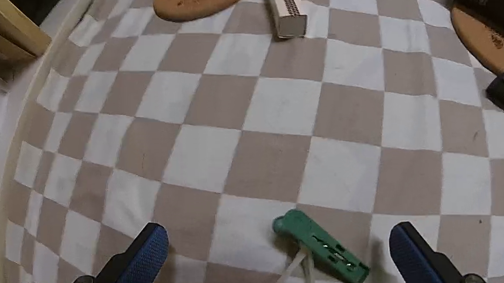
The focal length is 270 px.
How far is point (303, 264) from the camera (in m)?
0.12
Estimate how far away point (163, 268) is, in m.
0.13
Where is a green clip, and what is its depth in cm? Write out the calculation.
Position in the image: (295, 224)
Endpoints: (314, 257), (330, 234)
Apparent size = sqrt((330 - 314)^2 + (257 - 234)^2) = 28 px
Actual size ≈ 1.2 cm
Distance = focal length * actual size / apparent size = 270 * 1.2 / 28 = 11.6 cm
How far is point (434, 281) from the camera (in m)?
0.07
